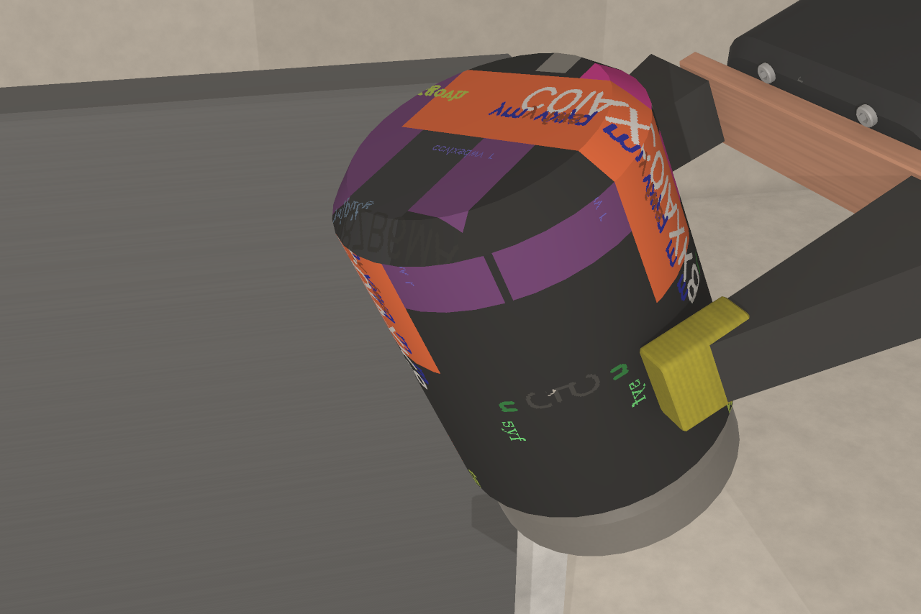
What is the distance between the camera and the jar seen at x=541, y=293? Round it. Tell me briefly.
Approximately 0.19 m.
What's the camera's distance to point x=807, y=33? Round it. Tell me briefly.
It's roughly 0.25 m from the lens.
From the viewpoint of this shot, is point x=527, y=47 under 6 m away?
yes
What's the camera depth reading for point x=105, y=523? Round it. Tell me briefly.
Around 0.87 m.
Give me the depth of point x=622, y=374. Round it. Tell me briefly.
Approximately 0.21 m.
